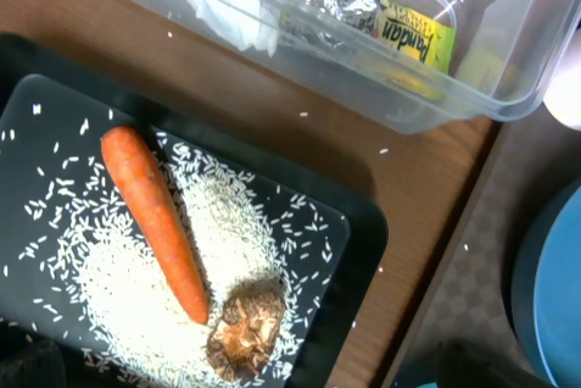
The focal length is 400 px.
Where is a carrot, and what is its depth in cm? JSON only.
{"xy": [128, 158], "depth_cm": 24.0}
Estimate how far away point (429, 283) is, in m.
0.289
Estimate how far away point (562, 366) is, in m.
0.293
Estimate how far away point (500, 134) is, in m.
0.291
